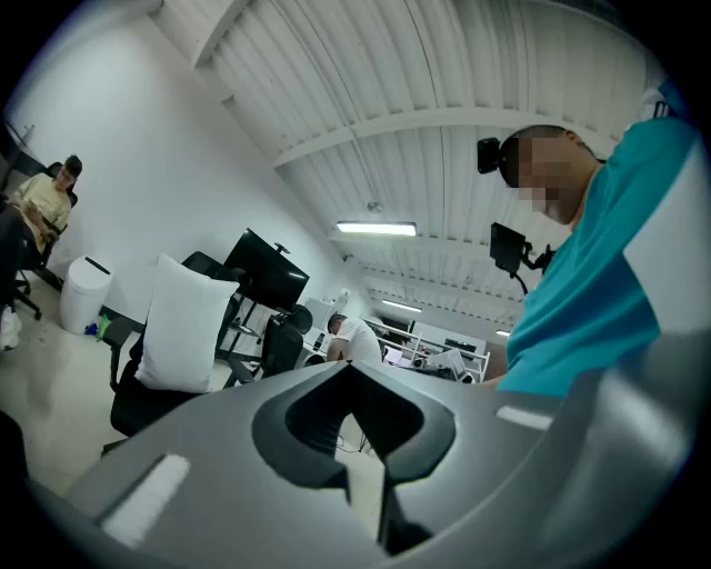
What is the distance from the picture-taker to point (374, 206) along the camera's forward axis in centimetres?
181.8

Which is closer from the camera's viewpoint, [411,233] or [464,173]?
[464,173]

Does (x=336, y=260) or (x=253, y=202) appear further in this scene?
(x=336, y=260)

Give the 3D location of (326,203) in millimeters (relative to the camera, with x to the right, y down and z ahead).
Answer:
(-453, -1282, 2633)

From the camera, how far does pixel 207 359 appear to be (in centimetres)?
60.6

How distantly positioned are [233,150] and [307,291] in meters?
2.491

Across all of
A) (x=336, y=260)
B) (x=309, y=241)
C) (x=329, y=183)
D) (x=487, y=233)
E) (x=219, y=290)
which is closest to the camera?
(x=219, y=290)

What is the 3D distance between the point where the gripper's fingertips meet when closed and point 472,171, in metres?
1.964

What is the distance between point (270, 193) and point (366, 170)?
1.385 metres

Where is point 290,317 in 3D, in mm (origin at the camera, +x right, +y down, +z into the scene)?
(-440, 257, 1123)

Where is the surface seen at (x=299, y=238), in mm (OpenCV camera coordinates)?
(-912, -720, 2724)

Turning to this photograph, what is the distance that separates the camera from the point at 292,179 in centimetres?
235.0

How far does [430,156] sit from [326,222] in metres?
2.218

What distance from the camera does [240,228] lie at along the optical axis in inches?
73.06

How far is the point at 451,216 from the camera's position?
6.056 ft

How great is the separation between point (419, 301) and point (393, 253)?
2.159 metres

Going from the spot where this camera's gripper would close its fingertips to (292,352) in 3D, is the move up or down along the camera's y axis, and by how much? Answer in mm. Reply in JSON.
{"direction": "down", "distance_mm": 401}

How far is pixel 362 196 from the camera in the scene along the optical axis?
7.184ft

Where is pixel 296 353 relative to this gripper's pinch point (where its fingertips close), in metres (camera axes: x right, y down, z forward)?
(-0.362, 0.400, 0.851)

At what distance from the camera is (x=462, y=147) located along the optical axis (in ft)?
3.626

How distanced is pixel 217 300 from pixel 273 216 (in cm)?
195.2

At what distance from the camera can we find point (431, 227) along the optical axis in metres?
2.167

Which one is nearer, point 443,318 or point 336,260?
point 336,260

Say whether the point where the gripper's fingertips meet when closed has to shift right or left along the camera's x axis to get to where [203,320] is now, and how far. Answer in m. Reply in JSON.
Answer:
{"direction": "left", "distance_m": 0.684}

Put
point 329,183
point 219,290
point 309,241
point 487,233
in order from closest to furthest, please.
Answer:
point 219,290, point 487,233, point 329,183, point 309,241

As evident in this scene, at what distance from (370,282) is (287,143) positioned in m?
3.784

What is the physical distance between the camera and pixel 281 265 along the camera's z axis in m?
2.100
